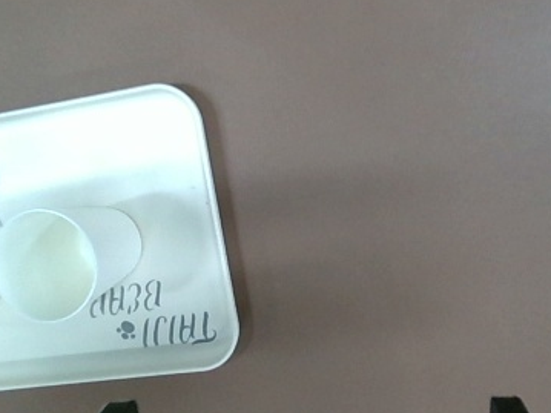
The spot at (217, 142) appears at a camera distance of 18.0 in.
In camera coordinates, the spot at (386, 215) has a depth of 16.8 in.
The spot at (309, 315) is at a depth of 17.8 in.
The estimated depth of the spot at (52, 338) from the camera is 20.3 in.
